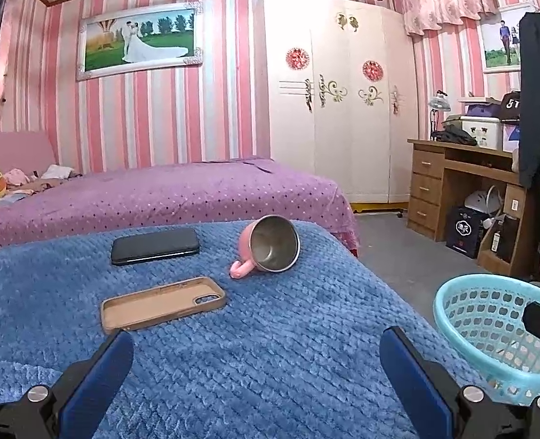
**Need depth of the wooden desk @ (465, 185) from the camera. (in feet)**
6.3 feet.

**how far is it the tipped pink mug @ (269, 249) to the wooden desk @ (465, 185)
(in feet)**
6.8 feet.

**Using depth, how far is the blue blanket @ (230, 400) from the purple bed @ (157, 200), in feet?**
3.3 feet.

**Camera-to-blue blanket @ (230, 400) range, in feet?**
0.7 feet.

